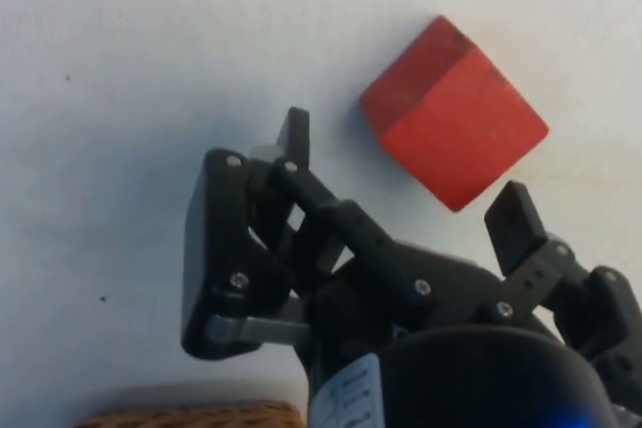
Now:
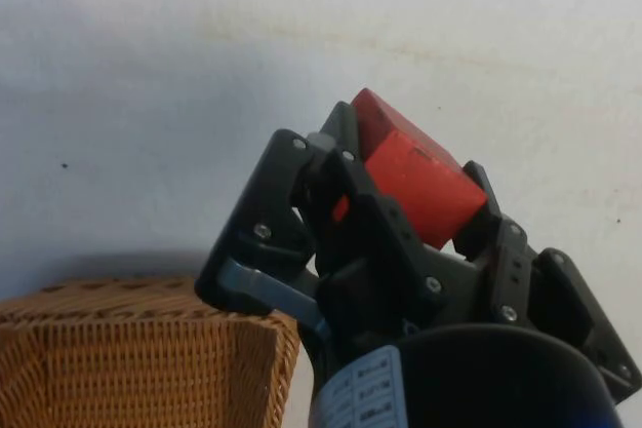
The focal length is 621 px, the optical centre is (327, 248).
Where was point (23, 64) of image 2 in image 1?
[56, 201]
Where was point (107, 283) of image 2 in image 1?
[147, 420]
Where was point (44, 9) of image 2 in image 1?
[77, 146]
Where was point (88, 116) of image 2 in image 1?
[128, 250]
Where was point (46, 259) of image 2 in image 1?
[85, 391]
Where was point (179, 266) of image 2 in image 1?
[228, 396]
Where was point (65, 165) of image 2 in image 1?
[103, 299]
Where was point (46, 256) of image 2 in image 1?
[85, 387]
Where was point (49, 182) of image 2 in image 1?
[87, 316]
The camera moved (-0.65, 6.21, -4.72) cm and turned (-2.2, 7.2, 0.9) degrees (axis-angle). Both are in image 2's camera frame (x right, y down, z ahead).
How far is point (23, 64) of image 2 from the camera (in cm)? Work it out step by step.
Same point in image 1: (56, 201)
Lens distortion: small
Without the rotation = (56, 201) rotated by (2.2, -7.2, -0.9) degrees = (-45, 178)
Disparity in y = 178 - 64 = 114 px
Pixels from centre = 178 - 248 = -70 px
Depth = (focal length * move down - pixels from centre * move ahead) / disparity = (621 * 6.21 - (-70) * (-4.72)) / 114 = (3856.41 - 330.4) / 114 = 3526.01 / 114 = 30.9 cm
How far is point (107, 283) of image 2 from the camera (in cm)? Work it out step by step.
Same point in image 1: (147, 420)
Lens distortion: small
Without the rotation = (147, 420) rotated by (2.2, -7.2, -0.9) degrees = (64, 405)
Disparity in y = 405 - 283 = 122 px
Pixels from centre = 405 - 248 = 157 px
Depth = (focal length * move down - pixels from centre * move ahead) / disparity = (621 * 6.21 - 157 * (-4.72)) / 122 = (3856.41 - (-741.04)) / 122 = 4597.45 / 122 = 37.7 cm
